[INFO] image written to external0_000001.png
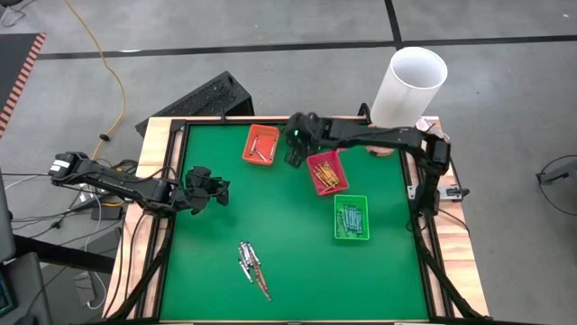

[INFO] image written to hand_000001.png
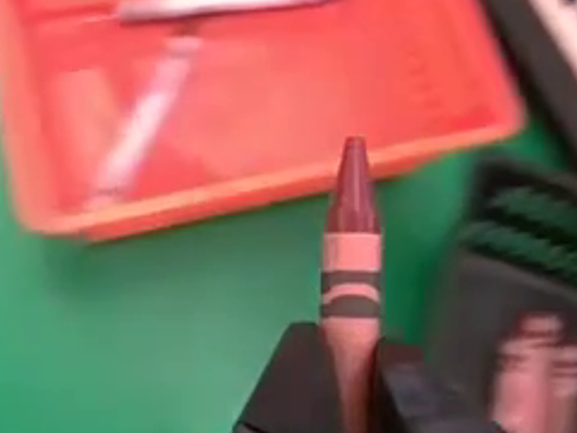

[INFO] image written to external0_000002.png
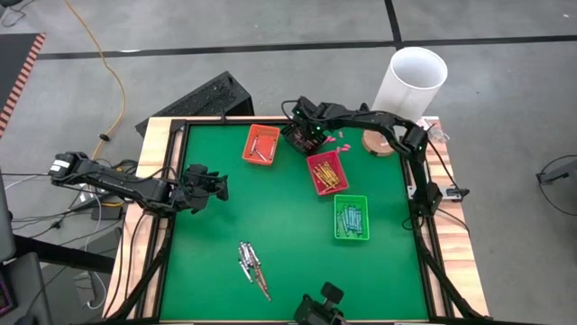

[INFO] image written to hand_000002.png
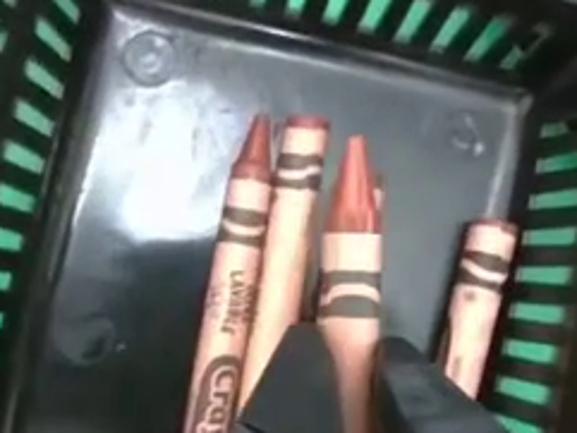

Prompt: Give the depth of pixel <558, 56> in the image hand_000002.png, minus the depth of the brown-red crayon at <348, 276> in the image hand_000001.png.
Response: 3.8 centimetres

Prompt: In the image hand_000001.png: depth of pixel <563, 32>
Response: around 32.4 centimetres

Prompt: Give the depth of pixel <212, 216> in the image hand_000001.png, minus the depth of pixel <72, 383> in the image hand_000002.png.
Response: 14.6 centimetres

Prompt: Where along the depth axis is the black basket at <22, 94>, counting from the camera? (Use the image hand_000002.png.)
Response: around 13.3 centimetres

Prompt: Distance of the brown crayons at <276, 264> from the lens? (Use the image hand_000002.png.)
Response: around 12.8 centimetres

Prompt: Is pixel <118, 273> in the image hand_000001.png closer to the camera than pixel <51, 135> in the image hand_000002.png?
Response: no

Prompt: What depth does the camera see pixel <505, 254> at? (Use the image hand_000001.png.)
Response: around 29.3 centimetres

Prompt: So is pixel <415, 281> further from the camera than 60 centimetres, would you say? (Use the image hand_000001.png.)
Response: no

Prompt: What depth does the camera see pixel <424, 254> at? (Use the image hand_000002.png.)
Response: around 15.0 centimetres

